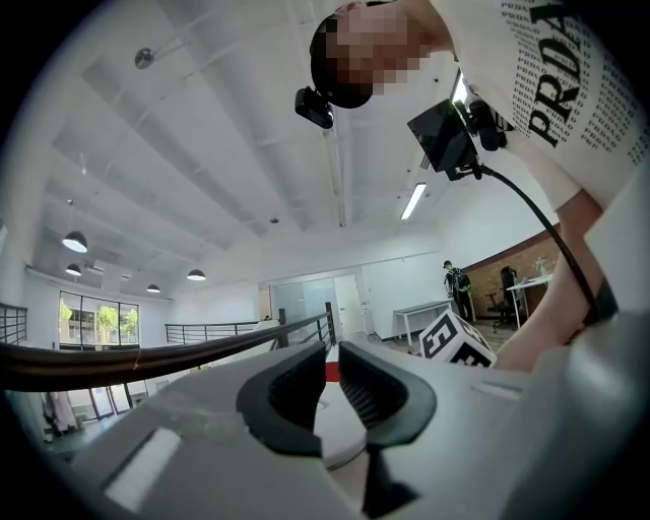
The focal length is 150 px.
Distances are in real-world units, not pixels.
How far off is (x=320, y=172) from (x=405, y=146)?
179.0 cm

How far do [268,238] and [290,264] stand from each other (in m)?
1.241

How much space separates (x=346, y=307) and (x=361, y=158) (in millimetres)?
4395

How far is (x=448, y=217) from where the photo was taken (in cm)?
353.5

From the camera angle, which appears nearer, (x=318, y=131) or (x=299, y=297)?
(x=318, y=131)

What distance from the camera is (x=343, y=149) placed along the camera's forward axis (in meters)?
2.267

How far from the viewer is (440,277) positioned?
4.052 m

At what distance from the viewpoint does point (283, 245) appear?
4.769m

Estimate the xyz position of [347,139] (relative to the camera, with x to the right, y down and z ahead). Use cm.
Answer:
(34.0, -203.9, 206.4)

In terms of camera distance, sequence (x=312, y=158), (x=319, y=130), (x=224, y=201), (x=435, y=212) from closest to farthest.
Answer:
1. (x=319, y=130)
2. (x=312, y=158)
3. (x=224, y=201)
4. (x=435, y=212)

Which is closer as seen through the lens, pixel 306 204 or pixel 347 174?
pixel 347 174

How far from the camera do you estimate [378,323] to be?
4.214 m

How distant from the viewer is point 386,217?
4551 mm

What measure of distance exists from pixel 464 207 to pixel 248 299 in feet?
21.996

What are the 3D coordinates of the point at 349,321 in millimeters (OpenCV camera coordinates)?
(790, 2007, 5027)

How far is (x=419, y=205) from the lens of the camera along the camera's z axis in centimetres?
398.0

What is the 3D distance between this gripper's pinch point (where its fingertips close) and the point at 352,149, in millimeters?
3182

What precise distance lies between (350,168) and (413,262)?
126.70 inches

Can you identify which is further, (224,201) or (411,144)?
(224,201)

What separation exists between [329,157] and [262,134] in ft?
4.091

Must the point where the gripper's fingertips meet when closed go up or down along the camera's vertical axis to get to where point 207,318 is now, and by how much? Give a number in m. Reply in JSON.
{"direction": "down", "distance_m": 1.966}

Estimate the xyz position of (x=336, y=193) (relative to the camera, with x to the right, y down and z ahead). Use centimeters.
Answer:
(23.9, -175.3, 356.2)

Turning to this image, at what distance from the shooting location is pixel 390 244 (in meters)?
4.415

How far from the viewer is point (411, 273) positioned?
4211 mm

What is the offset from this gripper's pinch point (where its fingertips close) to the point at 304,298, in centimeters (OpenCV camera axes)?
(-81.8, 116.8, 513.5)

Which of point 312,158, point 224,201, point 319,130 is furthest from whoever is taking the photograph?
point 224,201

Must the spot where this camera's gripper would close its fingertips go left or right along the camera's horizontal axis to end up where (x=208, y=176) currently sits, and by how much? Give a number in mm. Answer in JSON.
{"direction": "left", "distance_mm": 2533}
